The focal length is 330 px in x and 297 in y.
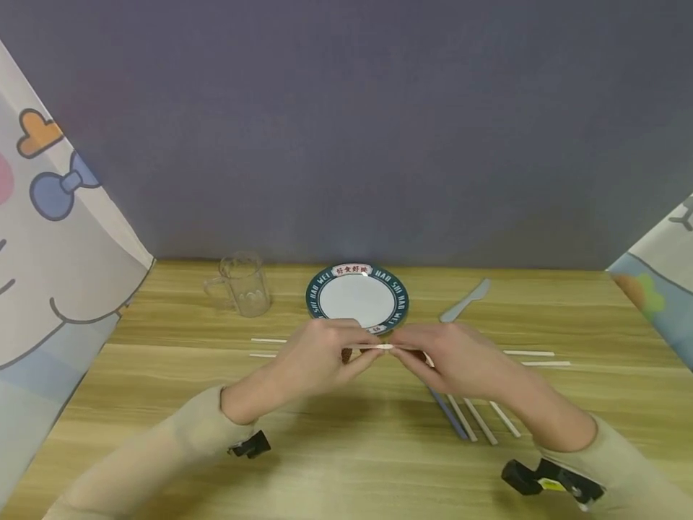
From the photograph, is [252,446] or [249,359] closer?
[252,446]

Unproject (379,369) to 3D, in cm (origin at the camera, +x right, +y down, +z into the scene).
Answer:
(5.8, 21.5, 58.9)

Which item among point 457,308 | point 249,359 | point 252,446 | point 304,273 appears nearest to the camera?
point 252,446

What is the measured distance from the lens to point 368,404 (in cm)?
51.7

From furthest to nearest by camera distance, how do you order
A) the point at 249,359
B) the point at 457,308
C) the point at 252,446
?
1. the point at 457,308
2. the point at 249,359
3. the point at 252,446

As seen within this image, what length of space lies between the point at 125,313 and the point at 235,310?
224 mm

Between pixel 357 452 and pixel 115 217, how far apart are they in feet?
1.974

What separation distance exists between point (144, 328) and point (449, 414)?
21.85 inches

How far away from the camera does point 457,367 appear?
347mm

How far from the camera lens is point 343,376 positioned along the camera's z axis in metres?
0.362

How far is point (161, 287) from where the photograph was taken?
657 millimetres

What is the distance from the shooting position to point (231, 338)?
581 millimetres

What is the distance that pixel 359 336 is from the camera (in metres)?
0.365

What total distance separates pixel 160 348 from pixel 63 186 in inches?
13.10

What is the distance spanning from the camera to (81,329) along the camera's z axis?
19.78 inches

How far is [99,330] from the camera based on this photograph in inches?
21.65

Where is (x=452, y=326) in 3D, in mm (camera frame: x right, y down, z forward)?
(113, 79, 367)

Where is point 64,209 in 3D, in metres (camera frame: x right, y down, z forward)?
(-0.434, -0.086, 0.457)

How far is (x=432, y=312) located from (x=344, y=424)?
0.929 ft

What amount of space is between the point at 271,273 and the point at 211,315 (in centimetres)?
16.4

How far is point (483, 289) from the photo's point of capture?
699 mm
